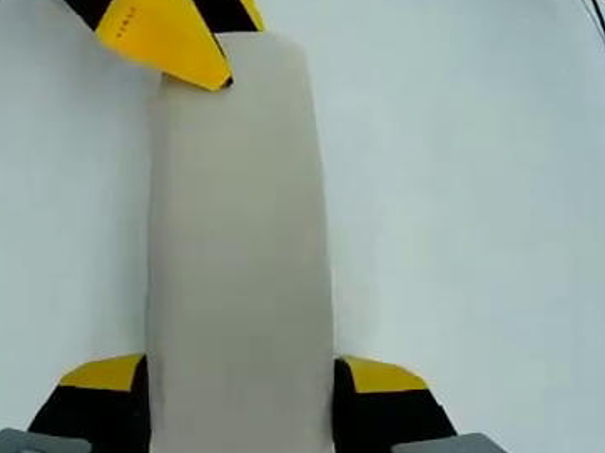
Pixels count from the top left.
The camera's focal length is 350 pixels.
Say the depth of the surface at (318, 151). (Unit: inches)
The depth is 4.2 inches.
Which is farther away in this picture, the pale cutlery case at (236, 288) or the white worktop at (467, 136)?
The white worktop lies farther out.
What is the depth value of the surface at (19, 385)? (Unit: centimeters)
Looks like 10.2 centimeters.
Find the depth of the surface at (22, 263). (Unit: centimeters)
Close to 11.4 centimeters.
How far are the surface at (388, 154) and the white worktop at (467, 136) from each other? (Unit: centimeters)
My estimate is 5.0 centimeters.
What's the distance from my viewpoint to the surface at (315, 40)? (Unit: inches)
Around 6.3 inches.
